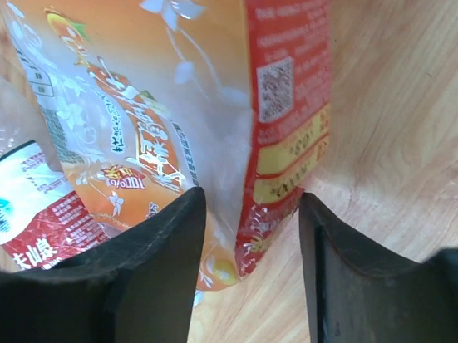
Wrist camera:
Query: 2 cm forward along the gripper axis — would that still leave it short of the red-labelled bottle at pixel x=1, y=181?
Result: Yes.
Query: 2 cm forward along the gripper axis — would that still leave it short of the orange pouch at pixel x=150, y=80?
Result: No.
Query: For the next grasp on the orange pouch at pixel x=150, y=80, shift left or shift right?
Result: left
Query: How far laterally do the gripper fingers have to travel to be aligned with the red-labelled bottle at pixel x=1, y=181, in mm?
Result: left: 142
